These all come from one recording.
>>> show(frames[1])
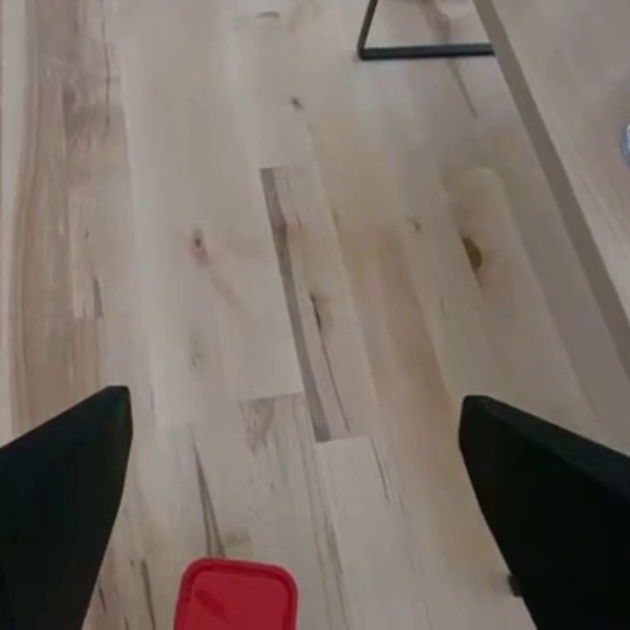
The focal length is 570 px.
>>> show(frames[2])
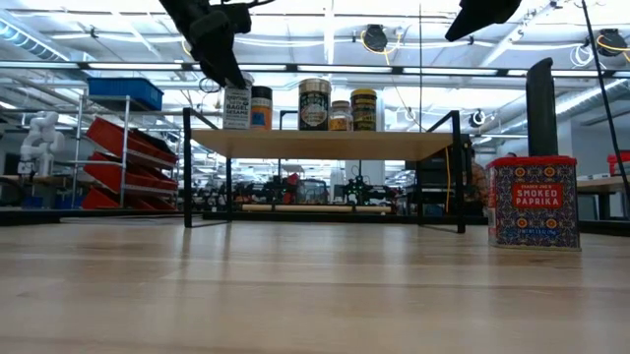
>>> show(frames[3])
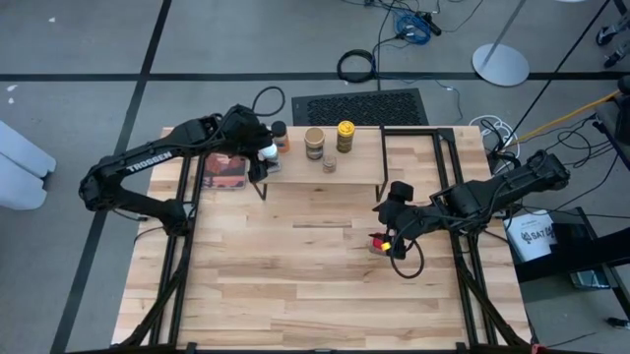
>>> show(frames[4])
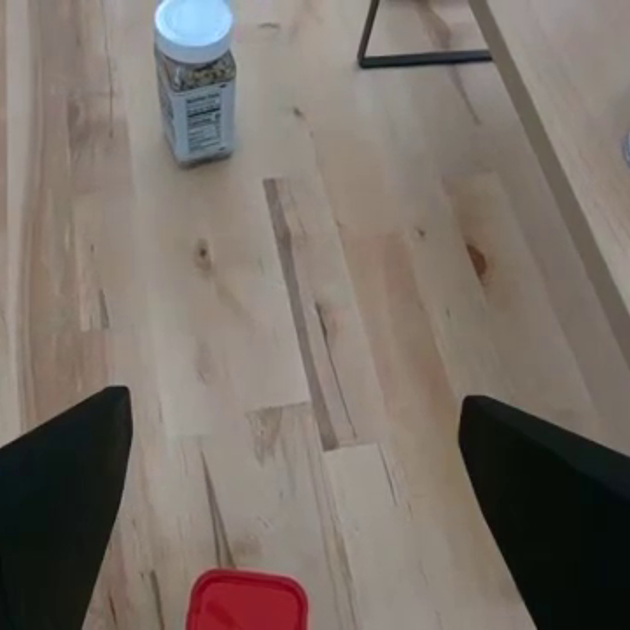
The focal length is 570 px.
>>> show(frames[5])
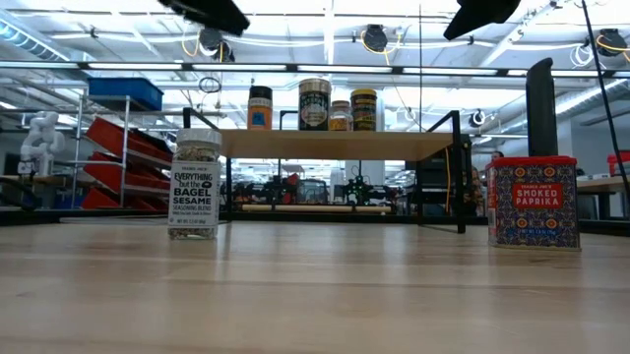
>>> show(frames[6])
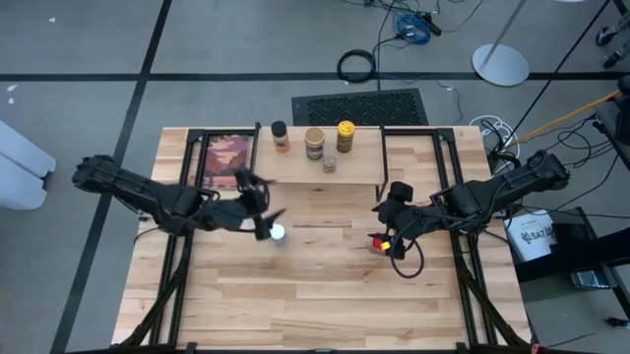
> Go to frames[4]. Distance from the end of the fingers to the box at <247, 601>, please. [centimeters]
15.0cm
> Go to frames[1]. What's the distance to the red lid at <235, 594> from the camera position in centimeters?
22.5cm
